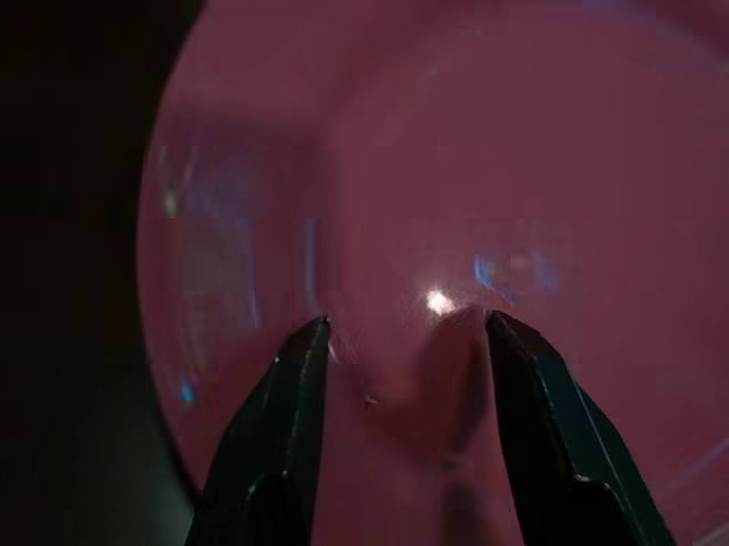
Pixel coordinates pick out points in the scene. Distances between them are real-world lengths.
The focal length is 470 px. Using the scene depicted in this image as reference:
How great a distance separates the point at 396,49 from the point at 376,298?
2.48 inches

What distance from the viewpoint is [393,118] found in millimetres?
116

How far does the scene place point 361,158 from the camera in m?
0.114

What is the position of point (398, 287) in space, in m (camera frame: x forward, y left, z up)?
(0.113, -0.007, -0.004)

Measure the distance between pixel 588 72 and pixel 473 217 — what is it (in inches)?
2.02

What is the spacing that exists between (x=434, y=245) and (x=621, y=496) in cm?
6.6

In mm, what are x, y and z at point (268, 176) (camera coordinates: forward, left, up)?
(108, 23, 22)

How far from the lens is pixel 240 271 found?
0.353 ft

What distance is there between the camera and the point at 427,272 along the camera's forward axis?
0.114 m

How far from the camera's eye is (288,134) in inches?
4.32

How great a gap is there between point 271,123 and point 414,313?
0.185ft

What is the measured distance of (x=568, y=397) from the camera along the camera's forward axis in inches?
3.01

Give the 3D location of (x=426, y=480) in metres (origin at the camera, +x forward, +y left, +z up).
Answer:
(0.108, -0.013, -0.049)

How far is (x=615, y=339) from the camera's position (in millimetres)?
115

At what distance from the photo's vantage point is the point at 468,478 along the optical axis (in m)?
0.109

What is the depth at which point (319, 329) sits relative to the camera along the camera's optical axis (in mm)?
94
